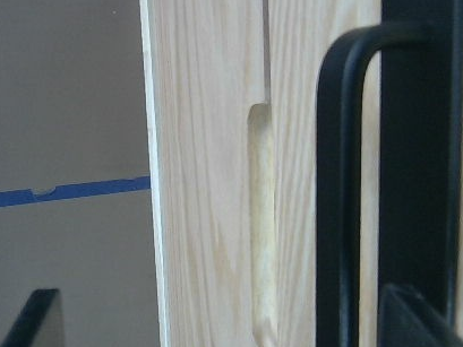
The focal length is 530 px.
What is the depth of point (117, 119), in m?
0.369
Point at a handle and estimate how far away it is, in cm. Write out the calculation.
Position in the image: (418, 36)
Edge pixels: (316, 197), (458, 201)
Size in the image = √((458 - 316)² + (201 - 197)²) = 142 px
Physical size ≈ 3.8 cm
Distance = focal length × physical size / size in the image = 530 × 3.8 / 142 = 14.2 cm
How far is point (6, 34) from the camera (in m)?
0.336
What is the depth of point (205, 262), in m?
0.309
